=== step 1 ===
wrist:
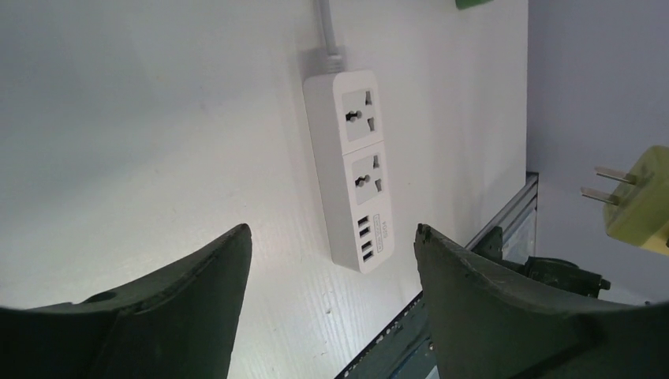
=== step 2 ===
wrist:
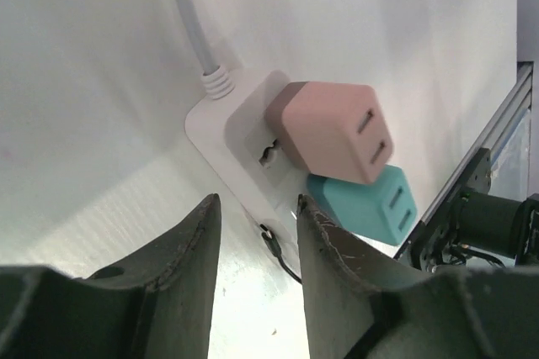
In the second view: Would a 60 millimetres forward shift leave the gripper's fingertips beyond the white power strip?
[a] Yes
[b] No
a
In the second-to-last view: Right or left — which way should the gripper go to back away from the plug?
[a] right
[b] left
b
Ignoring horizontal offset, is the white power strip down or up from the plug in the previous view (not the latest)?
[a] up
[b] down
a
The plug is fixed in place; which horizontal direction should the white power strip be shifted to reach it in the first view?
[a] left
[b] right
b
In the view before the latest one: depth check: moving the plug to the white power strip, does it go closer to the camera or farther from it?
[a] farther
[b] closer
a
